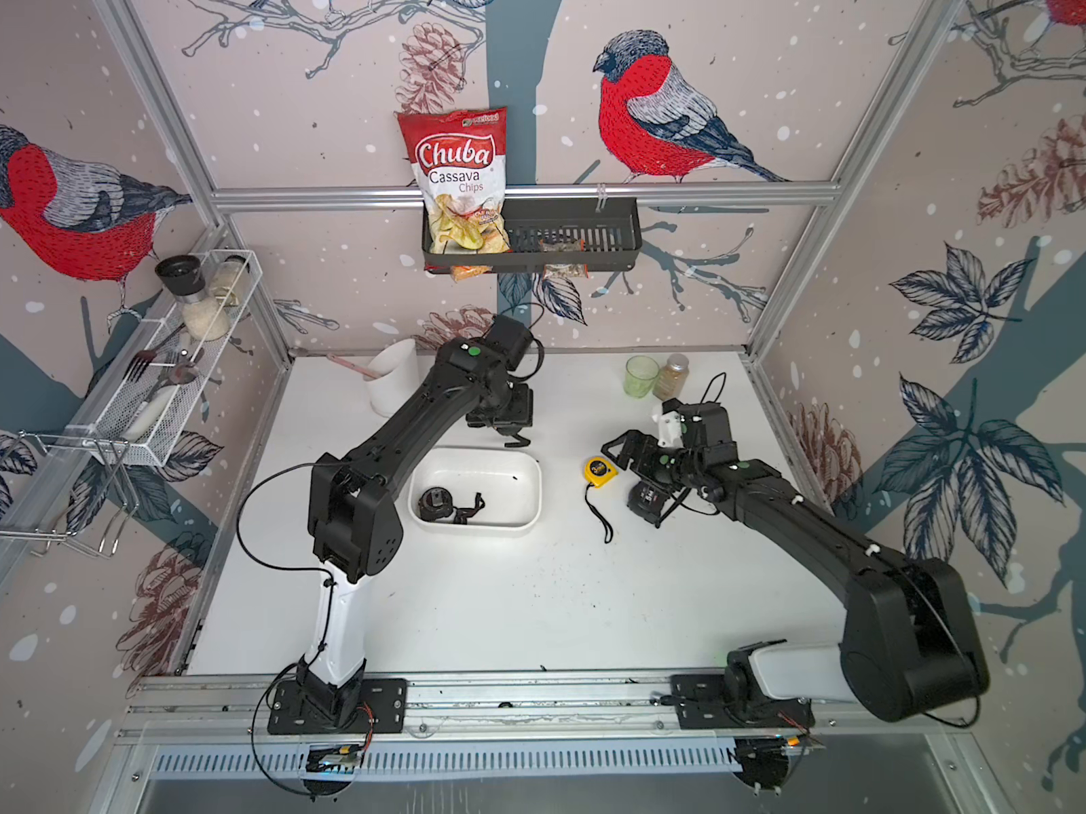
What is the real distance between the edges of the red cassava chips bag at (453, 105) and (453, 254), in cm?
24.4
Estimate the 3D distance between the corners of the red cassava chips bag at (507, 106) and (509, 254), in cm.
23.8
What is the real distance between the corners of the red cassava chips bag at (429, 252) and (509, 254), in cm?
14.6
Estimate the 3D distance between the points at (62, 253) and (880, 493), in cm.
134.1
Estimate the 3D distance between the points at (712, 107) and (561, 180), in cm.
28.4
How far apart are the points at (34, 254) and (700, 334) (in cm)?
126.8
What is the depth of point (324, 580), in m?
0.565
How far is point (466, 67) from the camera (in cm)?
82.3
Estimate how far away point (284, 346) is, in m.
1.244
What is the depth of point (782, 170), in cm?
94.4
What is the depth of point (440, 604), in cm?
85.4
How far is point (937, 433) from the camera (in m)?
0.766
